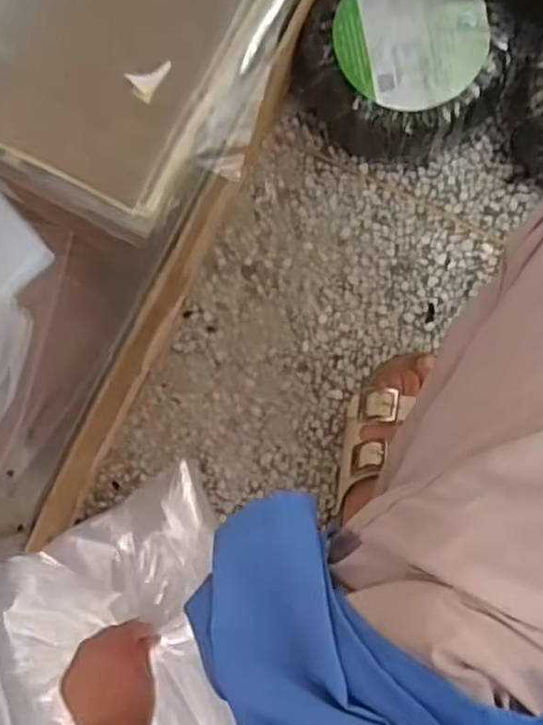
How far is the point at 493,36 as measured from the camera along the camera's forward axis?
70.7cm

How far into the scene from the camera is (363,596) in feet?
1.10

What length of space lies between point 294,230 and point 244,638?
20.28 inches

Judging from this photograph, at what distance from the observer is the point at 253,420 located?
753 mm

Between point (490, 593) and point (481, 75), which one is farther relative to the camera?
point (481, 75)

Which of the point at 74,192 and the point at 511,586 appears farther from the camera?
the point at 74,192

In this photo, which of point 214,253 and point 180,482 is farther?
point 214,253

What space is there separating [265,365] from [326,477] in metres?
0.14

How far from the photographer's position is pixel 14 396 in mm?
658

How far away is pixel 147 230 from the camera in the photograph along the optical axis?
2.211ft

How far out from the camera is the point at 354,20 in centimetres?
70.8

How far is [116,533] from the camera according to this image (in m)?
0.70

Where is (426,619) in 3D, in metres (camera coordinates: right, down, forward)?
(0.070, 0.117, 0.303)

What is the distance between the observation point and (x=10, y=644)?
699mm

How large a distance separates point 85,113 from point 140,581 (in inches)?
18.06

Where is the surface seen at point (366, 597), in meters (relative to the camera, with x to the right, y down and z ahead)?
(0.047, 0.117, 0.333)

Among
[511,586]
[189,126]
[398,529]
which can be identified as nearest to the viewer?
[511,586]

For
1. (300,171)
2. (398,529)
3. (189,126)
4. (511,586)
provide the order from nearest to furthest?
(511,586) < (398,529) < (189,126) < (300,171)

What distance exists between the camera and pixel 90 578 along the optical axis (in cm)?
69.9

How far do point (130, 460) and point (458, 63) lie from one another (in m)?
0.52

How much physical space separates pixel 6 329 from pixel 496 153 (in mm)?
539

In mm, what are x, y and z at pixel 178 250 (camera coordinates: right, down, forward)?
(-90, -108, 692)

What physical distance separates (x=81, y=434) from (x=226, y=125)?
328 mm
